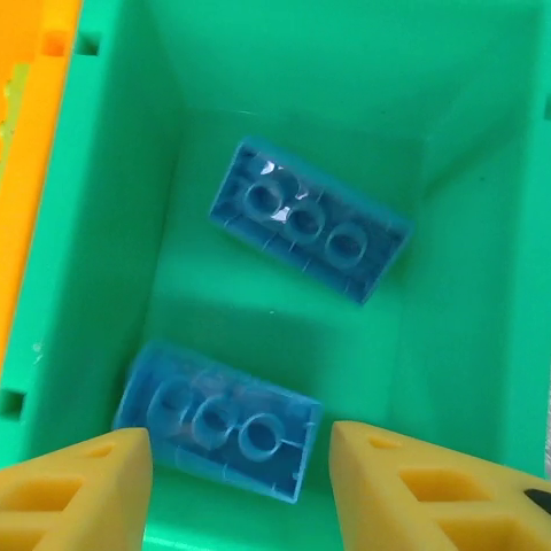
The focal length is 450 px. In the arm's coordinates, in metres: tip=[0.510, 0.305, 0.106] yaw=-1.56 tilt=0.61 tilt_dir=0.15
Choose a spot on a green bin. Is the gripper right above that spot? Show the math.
Green bin: at (474, 230)
Where the gripper would land: (253, 412)
Error right in the picture ~ 0.062 m
Error up in the picture ~ 0.049 m
Picture right, in the arm's axes = (cos(yaw), sin(yaw)) = (cos(-1.56), sin(-1.56)) = (0.011, -1.000)
Picture up, in the arm's axes = (-sin(yaw), cos(yaw)) = (1.000, 0.011)
Move = error right * picture right + error up * picture up = 0.062 * (0.011, -1.000) + 0.049 * (1.000, 0.011) = (0.050, -0.061) m
New position = tip + move = (0.510, 0.305) + (0.050, -0.061) = (0.560, 0.244) m
Distance to move = sqrt(0.050**2 + (-0.061)**2) = 0.079 m
Lined up (within 0.02 m)? 0.079 >= 0.02, so no
